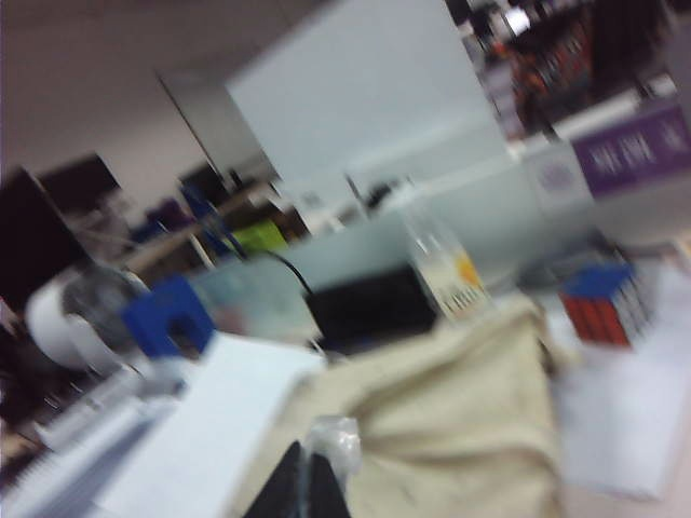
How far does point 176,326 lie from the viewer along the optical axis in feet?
3.340

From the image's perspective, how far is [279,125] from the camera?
101.5 centimetres

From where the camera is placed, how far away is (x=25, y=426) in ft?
3.784

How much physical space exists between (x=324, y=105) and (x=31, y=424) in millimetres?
1005

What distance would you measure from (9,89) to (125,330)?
4064 mm

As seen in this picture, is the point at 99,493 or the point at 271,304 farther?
the point at 271,304

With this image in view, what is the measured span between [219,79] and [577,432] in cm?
610.6

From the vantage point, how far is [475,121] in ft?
2.440

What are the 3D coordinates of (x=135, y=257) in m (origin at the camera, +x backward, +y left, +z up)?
(-4.307, 1.889, 0.001)

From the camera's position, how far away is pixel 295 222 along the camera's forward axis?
4.116 ft

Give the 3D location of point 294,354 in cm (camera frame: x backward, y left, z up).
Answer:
(-77.9, 9.1, -15.4)

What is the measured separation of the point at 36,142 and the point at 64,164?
261 mm

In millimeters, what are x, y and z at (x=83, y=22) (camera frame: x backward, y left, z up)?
(-4713, 2567, 2255)

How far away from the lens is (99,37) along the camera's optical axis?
15.778 feet

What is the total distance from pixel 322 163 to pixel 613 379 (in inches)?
27.06

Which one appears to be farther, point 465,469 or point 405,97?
point 405,97

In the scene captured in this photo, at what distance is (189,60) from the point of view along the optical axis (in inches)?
219.00

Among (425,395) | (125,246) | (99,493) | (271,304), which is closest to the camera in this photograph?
(425,395)

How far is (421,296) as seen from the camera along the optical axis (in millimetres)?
740

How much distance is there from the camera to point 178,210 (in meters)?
4.942

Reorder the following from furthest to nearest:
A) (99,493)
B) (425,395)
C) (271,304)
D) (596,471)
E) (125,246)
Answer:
1. (125,246)
2. (271,304)
3. (99,493)
4. (425,395)
5. (596,471)

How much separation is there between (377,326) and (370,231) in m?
0.158
